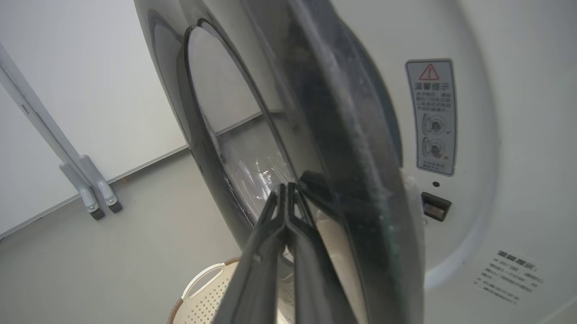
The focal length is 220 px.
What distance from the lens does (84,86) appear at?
87.4cm

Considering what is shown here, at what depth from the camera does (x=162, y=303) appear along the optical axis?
0.588 metres

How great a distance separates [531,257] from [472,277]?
4.1 centimetres

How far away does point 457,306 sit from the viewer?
16.7 centimetres

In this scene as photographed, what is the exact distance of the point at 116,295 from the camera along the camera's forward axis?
0.609 metres

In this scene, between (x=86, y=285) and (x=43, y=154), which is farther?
(x=43, y=154)

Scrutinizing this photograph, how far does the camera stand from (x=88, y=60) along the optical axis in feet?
2.737

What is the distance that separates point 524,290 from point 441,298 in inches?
2.23

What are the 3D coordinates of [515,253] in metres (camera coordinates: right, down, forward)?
(0.135, 0.053, 0.124)

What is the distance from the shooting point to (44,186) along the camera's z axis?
862mm

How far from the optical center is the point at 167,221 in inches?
32.72

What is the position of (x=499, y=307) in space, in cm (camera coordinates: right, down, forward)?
(14.9, 10.1, 14.6)

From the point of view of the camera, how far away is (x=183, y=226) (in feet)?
2.649

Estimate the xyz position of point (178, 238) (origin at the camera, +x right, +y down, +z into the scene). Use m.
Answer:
(-0.368, 0.261, 0.764)

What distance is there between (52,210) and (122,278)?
1.912ft

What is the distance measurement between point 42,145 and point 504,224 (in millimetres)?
1265

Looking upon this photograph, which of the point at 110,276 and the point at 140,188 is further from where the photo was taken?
the point at 140,188

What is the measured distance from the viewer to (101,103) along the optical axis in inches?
37.05

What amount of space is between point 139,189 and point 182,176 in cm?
18.6

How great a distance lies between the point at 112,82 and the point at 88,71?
0.323 feet

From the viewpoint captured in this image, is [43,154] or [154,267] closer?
[154,267]

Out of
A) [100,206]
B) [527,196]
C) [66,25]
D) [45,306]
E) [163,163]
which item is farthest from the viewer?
[163,163]

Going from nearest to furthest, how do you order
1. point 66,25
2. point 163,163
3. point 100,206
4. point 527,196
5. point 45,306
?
point 527,196
point 45,306
point 66,25
point 100,206
point 163,163
